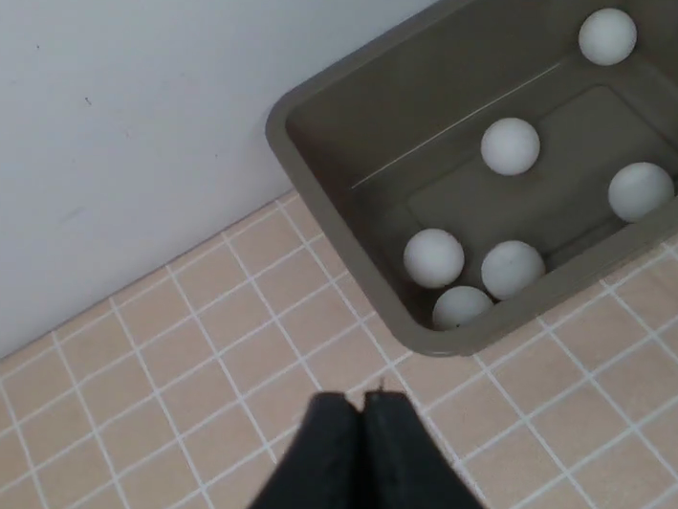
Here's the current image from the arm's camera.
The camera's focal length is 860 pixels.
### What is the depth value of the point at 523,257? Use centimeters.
53.9 cm

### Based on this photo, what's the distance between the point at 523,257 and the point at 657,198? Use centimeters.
9.3 cm

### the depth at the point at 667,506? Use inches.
18.9 in

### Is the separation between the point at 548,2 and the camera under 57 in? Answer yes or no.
Yes

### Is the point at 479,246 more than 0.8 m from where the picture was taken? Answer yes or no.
No

